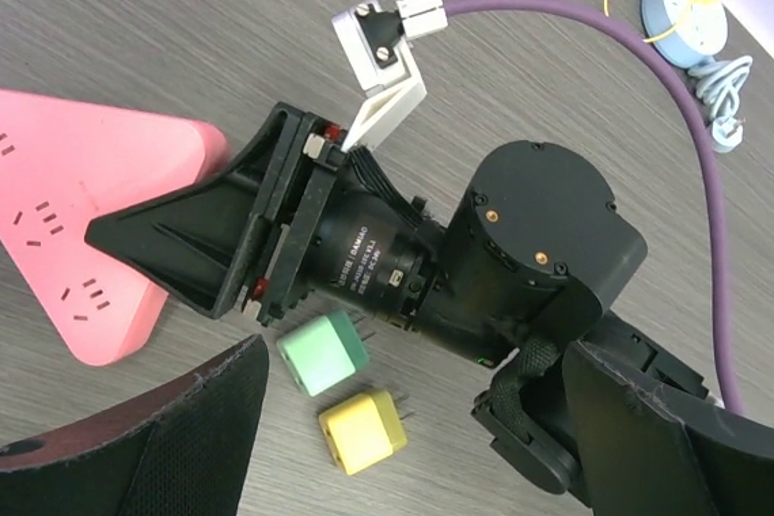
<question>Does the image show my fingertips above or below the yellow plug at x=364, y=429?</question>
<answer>In the image, the fingertips are above the yellow plug at x=364, y=429.</answer>
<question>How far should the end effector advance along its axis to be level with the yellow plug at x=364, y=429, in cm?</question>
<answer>Approx. 6.4 cm.</answer>
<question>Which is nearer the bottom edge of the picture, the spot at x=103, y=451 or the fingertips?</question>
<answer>The spot at x=103, y=451 is closer to the bottom edge than the fingertips.</answer>
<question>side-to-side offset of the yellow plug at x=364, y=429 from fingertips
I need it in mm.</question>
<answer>Estimate: 39 mm left.</answer>
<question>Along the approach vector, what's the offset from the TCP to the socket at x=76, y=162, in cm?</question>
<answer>About 12.7 cm.</answer>
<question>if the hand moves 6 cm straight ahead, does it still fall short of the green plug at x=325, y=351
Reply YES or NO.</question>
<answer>YES</answer>
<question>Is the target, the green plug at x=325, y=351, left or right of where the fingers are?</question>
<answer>For the green plug at x=325, y=351, it's left.</answer>
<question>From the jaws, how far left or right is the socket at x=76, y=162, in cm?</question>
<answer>Close to 16.6 cm left.</answer>
